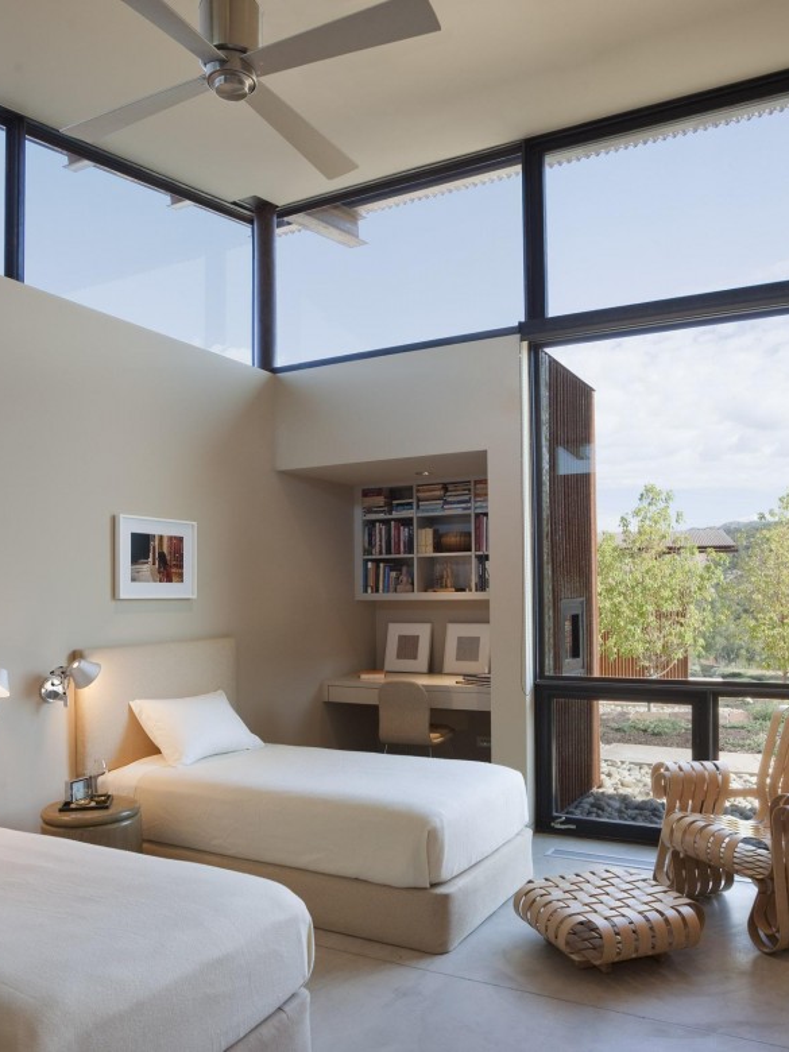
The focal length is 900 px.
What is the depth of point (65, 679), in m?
4.191
